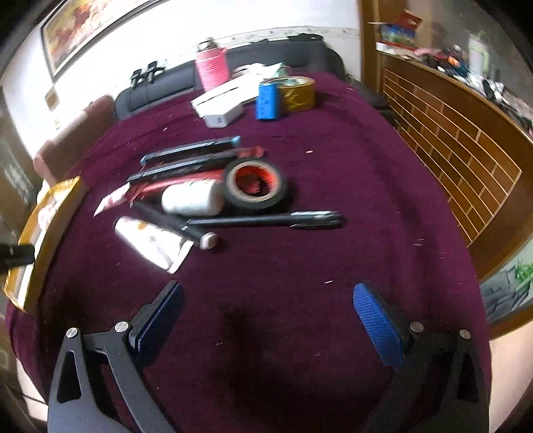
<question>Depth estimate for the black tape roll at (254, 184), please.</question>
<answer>19.8cm.</answer>
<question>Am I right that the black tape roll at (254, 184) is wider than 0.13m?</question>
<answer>No.</answer>
